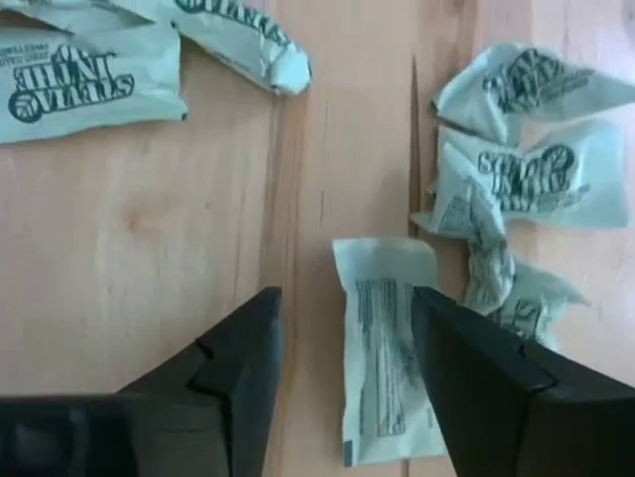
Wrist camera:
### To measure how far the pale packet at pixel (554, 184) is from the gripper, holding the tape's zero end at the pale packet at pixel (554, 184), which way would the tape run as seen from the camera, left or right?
left

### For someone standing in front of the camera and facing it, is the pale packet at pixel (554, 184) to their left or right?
left

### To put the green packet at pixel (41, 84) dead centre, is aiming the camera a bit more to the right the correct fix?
no

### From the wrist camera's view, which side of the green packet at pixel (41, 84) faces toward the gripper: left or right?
right

